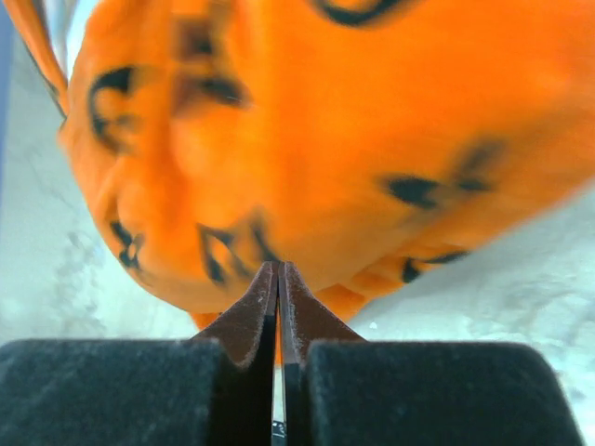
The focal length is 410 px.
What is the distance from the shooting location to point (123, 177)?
0.214 metres

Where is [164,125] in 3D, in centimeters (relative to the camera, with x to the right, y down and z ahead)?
(-6.5, -4.7, 19.3)

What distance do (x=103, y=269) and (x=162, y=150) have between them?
341mm

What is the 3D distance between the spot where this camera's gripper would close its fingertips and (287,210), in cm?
3.3

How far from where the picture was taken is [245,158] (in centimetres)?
17.3

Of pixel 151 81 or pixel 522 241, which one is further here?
pixel 522 241

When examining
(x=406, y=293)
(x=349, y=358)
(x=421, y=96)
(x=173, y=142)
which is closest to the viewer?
(x=349, y=358)

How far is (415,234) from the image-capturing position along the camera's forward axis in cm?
18.9

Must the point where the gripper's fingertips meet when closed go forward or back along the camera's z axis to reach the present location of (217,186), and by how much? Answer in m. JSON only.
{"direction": "forward", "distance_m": 0.039}

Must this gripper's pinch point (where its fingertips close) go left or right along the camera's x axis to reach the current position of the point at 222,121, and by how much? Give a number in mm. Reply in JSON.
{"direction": "left", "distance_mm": 26}

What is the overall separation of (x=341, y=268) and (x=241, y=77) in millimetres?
101

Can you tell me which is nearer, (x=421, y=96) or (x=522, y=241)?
(x=421, y=96)

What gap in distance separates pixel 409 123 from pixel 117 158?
0.153m

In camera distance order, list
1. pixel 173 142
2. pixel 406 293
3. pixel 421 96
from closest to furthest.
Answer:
pixel 421 96 < pixel 173 142 < pixel 406 293

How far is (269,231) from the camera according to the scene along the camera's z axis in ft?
0.596

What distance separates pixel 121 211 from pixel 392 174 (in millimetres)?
156

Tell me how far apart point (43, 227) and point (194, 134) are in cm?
47.0

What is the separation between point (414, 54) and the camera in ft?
0.468

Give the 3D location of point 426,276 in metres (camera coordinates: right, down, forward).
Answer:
(0.101, 0.042, 0.320)

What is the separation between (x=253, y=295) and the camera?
0.109 metres

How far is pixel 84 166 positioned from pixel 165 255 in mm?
81

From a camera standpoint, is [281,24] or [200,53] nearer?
[281,24]

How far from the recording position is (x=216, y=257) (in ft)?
0.675

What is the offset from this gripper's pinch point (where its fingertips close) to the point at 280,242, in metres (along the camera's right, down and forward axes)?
(-0.001, -0.009, 0.034)

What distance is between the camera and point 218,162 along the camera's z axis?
0.183 meters

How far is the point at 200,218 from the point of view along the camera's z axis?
0.202 m

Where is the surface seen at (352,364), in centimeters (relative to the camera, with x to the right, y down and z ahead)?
(0.5, 1.2, 3.3)
